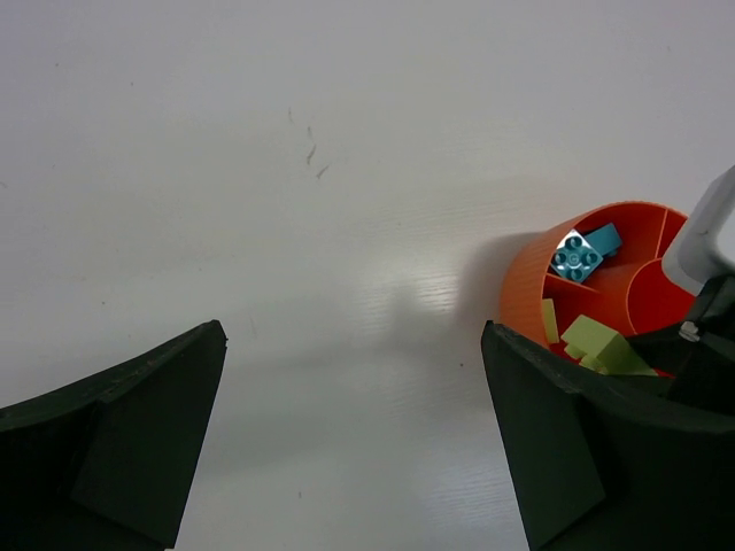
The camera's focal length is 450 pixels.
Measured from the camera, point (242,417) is 13.8 in away.
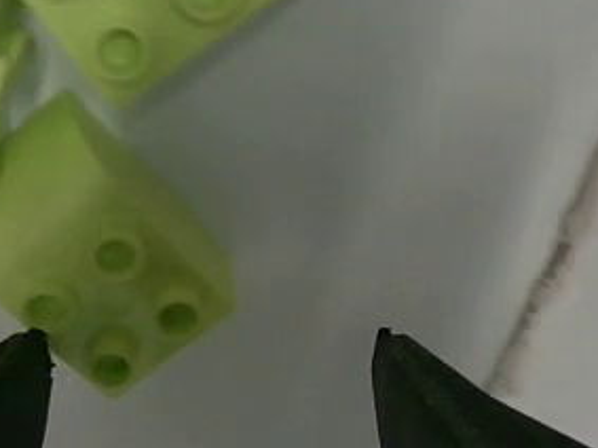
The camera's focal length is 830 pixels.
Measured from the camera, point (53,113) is 5.3 in away.
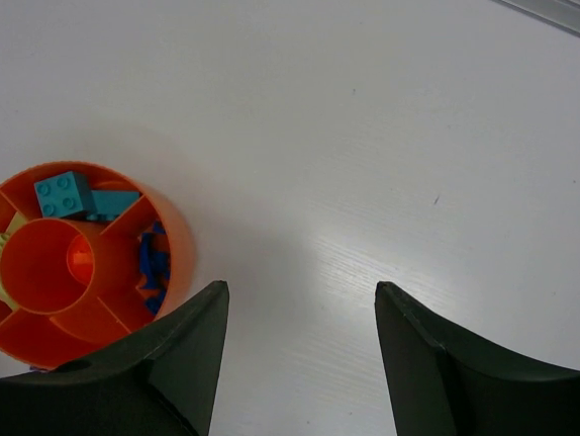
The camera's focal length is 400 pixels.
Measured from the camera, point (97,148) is 15.3 in away.
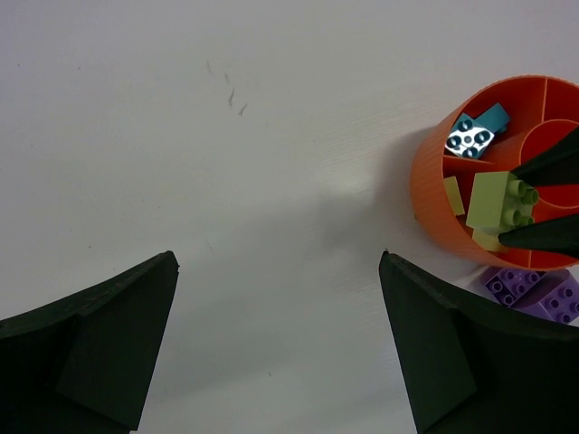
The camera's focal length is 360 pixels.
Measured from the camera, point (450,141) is 10.8 in away.
